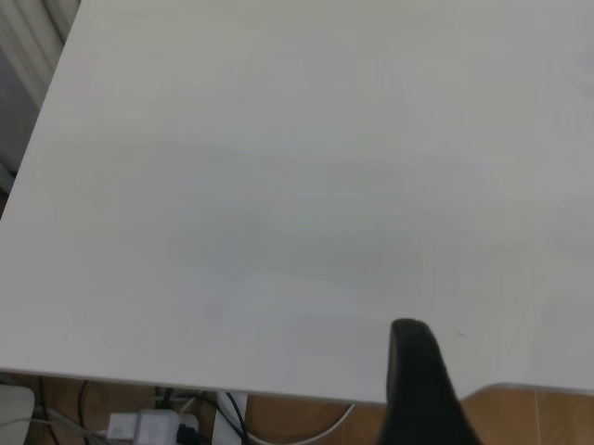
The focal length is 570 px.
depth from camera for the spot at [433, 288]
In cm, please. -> 49.5 cm
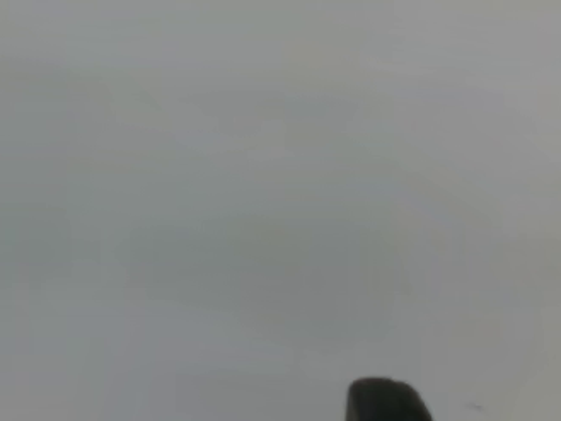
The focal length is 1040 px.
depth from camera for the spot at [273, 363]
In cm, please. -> 48.8 cm
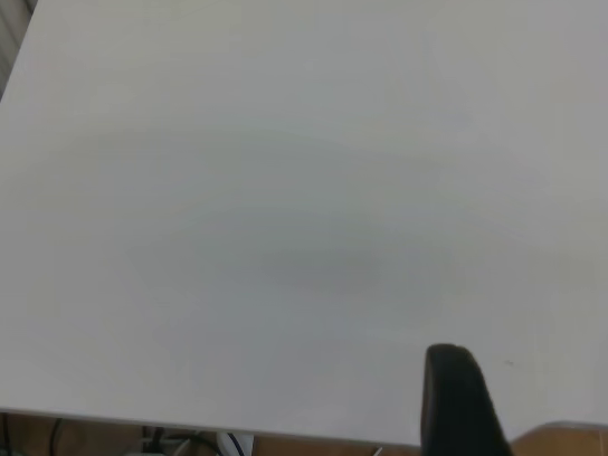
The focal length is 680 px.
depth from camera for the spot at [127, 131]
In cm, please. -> 57.1 cm
